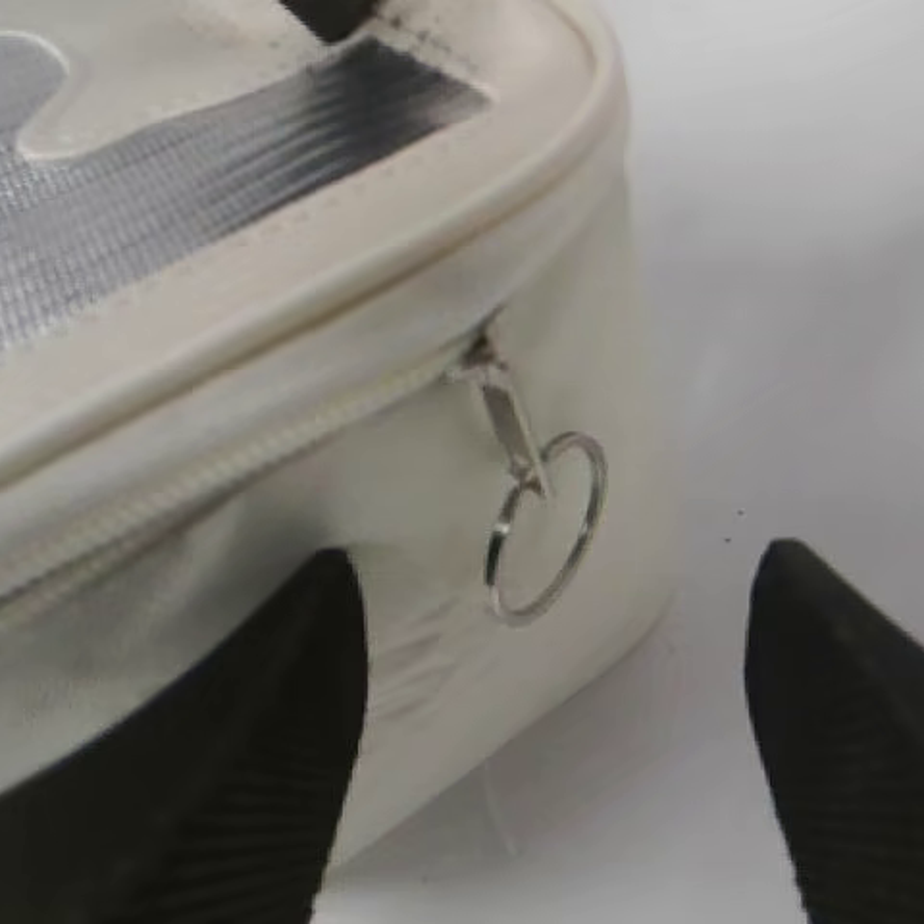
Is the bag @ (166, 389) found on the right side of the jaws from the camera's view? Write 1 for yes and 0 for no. 0
